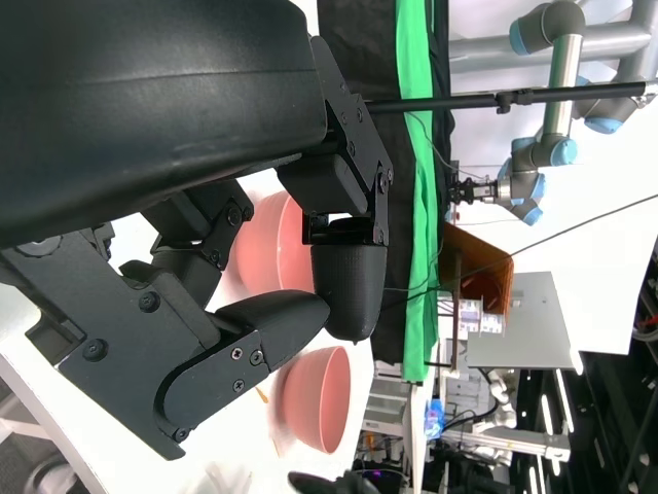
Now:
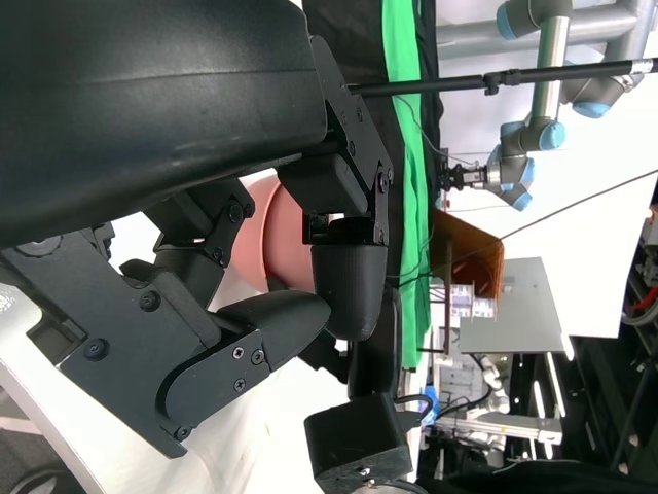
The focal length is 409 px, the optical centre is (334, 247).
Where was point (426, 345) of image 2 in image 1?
[433, 359]
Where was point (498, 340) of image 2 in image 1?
[505, 355]
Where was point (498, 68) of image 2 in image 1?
[510, 86]
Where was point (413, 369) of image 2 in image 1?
[420, 383]
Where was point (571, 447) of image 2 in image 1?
[579, 464]
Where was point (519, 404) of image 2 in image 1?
[526, 419]
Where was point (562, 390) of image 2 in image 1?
[571, 406]
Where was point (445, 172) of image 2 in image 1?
[455, 185]
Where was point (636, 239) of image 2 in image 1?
[648, 254]
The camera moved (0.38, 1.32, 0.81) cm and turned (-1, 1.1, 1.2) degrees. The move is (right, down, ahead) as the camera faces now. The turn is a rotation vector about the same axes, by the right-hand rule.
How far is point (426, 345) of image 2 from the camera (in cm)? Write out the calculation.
In image 1: (433, 359)
Lens distortion: small
With the camera's turn undone = (433, 359) rotated by (1, -1.1, -1.2) degrees = (427, 349)
Shift in y = 349 - 345 = 4 px, too small to triangulate
Depth by eye ≈ 123.0 cm
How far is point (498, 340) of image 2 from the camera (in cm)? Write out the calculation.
In image 1: (505, 355)
Lens distortion: small
With the camera's turn undone = (505, 355) rotated by (1, -1.1, -1.2) degrees = (497, 343)
Shift in y = 343 - 340 = 3 px, too small to triangulate
Depth by eye ≈ 143.8 cm
